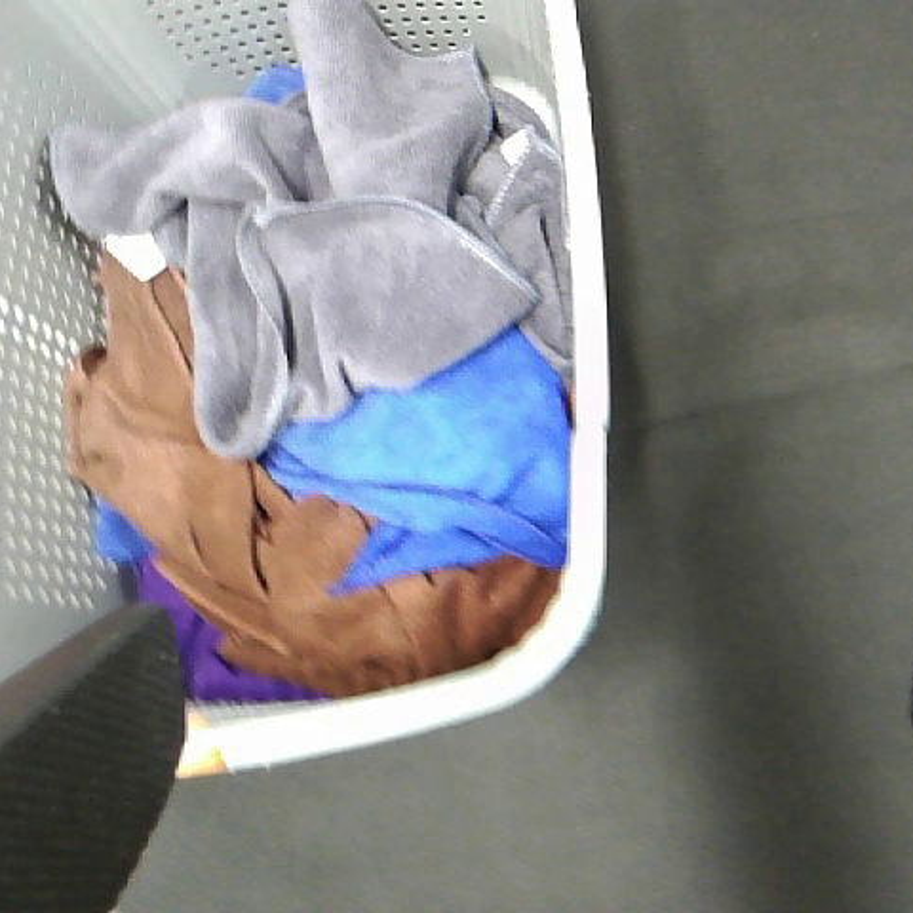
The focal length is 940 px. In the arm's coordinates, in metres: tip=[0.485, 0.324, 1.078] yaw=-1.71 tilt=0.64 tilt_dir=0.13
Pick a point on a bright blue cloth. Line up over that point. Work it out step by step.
Bright blue cloth: at (442, 466)
Spot straight below the gripper: (664, 661)
Gap right in the picture ≈ -0.093 m
Gap up in the picture ≈ 0.083 m
Picture right, in the arm's axes = (cos(yaw), sin(yaw)) = (cos(-1.71), sin(-1.71)) = (-0.139, -0.990)
Picture up, in the arm's axes = (-sin(yaw), cos(yaw)) = (0.990, -0.139)
Move = gap right · picture right + gap up · picture up = -0.093 · (-0.139, -0.990) + 0.083 · (0.990, -0.139) = (0.095, 0.081) m
Target = tip + move = (0.485, 0.324) + (0.095, 0.081) = (0.580, 0.405) m
Distance to move = √(0.095² + 0.081²) = 0.125 m
Lined up to begin with (within 0.02 m)? 0.125 ≥ 0.02, so no
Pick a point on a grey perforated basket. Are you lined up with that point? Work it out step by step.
Grey perforated basket: at (584, 343)
Spot straight below the gripper: (664, 661)
Gap right in the picture ≈ -0.017 m
Gap up in the picture ≈ 0.107 m
Picture right, in the arm's axes = (cos(yaw), sin(yaw)) = (cos(-1.71), sin(-1.71)) = (-0.139, -0.990)
Picture up, in the arm's axes = (-sin(yaw), cos(yaw)) = (0.990, -0.139)
Move = gap right · picture right + gap up · picture up = -0.017 · (-0.139, -0.990) + 0.107 · (0.990, -0.139) = (0.108, 0.002) m
Target = tip + move = (0.485, 0.324) + (0.108, 0.002) = (0.593, 0.326) m
Distance to move = √(0.108² + 0.002²) = 0.108 m
Lined up (within 0.02 m)? 0.108 ≥ 0.02, so no
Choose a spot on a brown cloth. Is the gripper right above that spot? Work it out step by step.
Brown cloth: at (225, 516)
Spot straight below the gripper: (664, 661)
Gap right in the picture ≈ -0.199 m
Gap up in the picture ≈ 0.064 m
Picture right, in the arm's axes = (cos(yaw), sin(yaw)) = (cos(-1.71), sin(-1.71)) = (-0.139, -0.990)
Picture up, in the arm's axes = (-sin(yaw), cos(yaw)) = (0.990, -0.139)
Move = gap right · picture right + gap up · picture up = -0.199 · (-0.139, -0.990) + 0.064 · (0.990, -0.139) = (0.091, 0.188) m
Target = tip + move = (0.485, 0.324) + (0.091, 0.188) = (0.576, 0.512) m
Distance to move = √(0.091² + 0.188²) = 0.209 m
Lined up (within 0.02 m)? 0.209 ≥ 0.02, so no
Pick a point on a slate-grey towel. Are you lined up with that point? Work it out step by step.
Slate-grey towel: at (366, 257)
Spot straight below the gripper: (664, 661)
Gap right in the picture ≈ -0.124 m
Gap up in the picture ≈ 0.174 m
Picture right, in the arm's axes = (cos(yaw), sin(yaw)) = (cos(-1.71), sin(-1.71)) = (-0.139, -0.990)
Picture up, in the arm's axes = (-sin(yaw), cos(yaw)) = (0.990, -0.139)
Move = gap right · picture right + gap up · picture up = -0.124 · (-0.139, -0.990) + 0.174 · (0.990, -0.139) = (0.189, 0.099) m
Target = tip + move = (0.485, 0.324) + (0.189, 0.099) = (0.674, 0.423) m
Distance to move = √(0.189² + 0.099²) = 0.213 m
Lined up (within 0.02 m)? 0.213 ≥ 0.02, so no
